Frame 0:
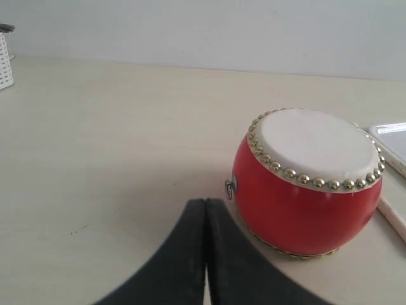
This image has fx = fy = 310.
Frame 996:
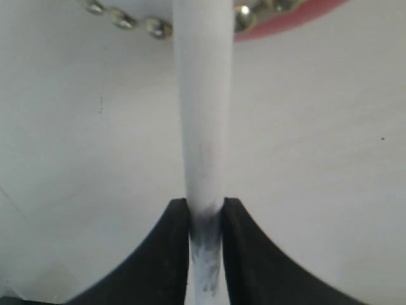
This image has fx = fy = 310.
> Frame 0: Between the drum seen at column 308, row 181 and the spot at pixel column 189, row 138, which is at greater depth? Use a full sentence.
Between the drum seen at column 308, row 181 and the spot at pixel column 189, row 138, the object deeper in the scene is the spot at pixel column 189, row 138.
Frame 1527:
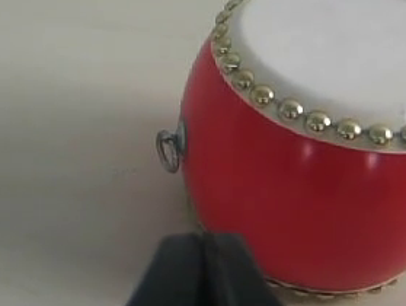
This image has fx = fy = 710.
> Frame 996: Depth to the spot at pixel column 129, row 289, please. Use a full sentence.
In camera coordinates, the spot at pixel column 129, row 289 has a depth of 6.3 cm.
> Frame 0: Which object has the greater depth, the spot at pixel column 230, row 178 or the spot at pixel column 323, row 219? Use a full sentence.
Out of the spot at pixel column 230, row 178 and the spot at pixel column 323, row 219, the one further from the camera is the spot at pixel column 230, row 178.
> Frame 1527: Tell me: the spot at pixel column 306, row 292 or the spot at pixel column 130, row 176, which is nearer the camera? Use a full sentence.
Of the spot at pixel column 130, row 176 and the spot at pixel column 306, row 292, the one nearer the lens is the spot at pixel column 306, row 292.
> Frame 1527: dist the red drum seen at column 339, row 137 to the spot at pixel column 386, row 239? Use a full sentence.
From the red drum seen at column 339, row 137 to the spot at pixel column 386, row 239 it is 5.3 cm.
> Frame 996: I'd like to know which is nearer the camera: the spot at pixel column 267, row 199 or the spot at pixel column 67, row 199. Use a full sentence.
Comparing how far the spot at pixel column 267, row 199 and the spot at pixel column 67, row 199 are from the camera, the nearer is the spot at pixel column 267, row 199.
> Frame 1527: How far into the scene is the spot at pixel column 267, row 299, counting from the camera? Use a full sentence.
The camera's distance to the spot at pixel column 267, row 299 comes out to 9.5 cm.
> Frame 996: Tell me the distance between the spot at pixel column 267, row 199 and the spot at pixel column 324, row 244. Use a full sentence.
distance from the spot at pixel column 267, row 199 to the spot at pixel column 324, row 244 is roughly 5.1 cm
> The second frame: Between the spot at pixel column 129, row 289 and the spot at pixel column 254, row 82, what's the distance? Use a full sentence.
As the crow flies, the spot at pixel column 129, row 289 to the spot at pixel column 254, row 82 is 15.0 cm.
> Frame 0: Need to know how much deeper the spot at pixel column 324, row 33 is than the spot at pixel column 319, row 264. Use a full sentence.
The spot at pixel column 324, row 33 sits deeper in the scene than the spot at pixel column 319, row 264, by 32.5 cm.
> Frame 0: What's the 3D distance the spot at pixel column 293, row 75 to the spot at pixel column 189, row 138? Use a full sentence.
The straight-line distance between the spot at pixel column 293, row 75 and the spot at pixel column 189, row 138 is 33.3 cm.
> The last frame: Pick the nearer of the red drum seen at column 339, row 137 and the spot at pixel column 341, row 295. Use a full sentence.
Of the red drum seen at column 339, row 137 and the spot at pixel column 341, row 295, the lower depth value goes to the red drum seen at column 339, row 137.
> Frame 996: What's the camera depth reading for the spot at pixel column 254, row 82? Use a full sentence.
The camera's distance to the spot at pixel column 254, row 82 comes out to 19.0 cm.
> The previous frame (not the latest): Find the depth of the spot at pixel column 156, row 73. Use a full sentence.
Along the camera's viewing axis, the spot at pixel column 156, row 73 is 21.8 cm out.
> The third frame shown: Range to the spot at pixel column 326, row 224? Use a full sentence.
The spot at pixel column 326, row 224 appears at a camera distance of 28.9 cm.
